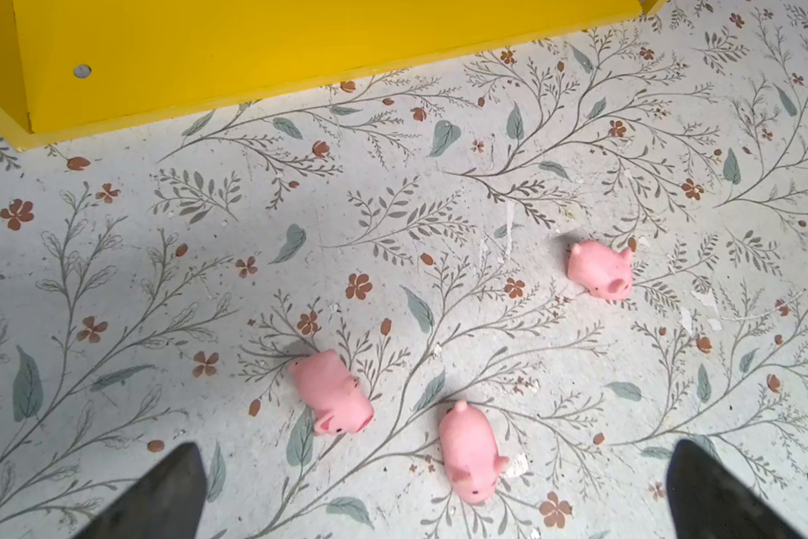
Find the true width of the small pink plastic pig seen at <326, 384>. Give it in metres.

Just about 0.027m.

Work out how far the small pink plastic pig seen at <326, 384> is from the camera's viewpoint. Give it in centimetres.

24.3cm or so.

